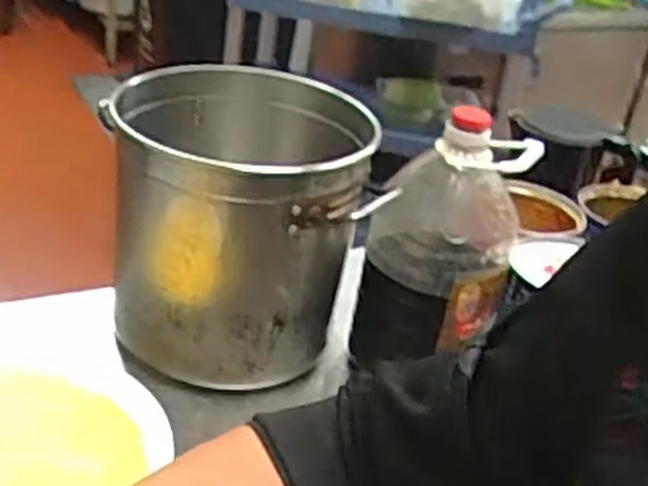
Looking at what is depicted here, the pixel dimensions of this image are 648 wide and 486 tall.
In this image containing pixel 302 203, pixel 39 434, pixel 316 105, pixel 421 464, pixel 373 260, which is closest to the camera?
pixel 421 464

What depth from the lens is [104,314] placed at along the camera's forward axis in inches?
44.38

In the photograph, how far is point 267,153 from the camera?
1226 millimetres

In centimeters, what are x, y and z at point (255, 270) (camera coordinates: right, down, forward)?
(-7.3, 3.0, 93.0)

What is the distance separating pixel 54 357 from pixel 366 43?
2.011 m

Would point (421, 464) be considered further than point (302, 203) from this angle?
No

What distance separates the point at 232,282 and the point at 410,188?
0.762ft

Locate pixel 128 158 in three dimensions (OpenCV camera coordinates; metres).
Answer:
(-0.211, -0.092, 0.926)

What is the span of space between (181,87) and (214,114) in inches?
2.68

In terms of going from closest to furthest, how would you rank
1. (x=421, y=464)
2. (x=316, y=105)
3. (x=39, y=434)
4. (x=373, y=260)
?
(x=421, y=464)
(x=39, y=434)
(x=373, y=260)
(x=316, y=105)

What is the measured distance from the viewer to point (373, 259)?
1.037m

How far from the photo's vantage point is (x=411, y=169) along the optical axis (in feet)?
3.367

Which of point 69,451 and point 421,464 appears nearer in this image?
point 421,464

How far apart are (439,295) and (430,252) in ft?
0.171

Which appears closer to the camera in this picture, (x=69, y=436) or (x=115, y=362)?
(x=69, y=436)

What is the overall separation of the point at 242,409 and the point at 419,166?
0.349 metres

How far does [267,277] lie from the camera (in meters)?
0.939

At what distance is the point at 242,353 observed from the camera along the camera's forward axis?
0.979 meters

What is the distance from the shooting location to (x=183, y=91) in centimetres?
110.2

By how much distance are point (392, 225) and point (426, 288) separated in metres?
0.085

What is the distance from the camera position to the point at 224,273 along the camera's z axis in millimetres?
929

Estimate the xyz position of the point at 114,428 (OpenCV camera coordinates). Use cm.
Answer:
(-20.8, 18.5, 85.9)

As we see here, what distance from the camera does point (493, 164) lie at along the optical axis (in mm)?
984
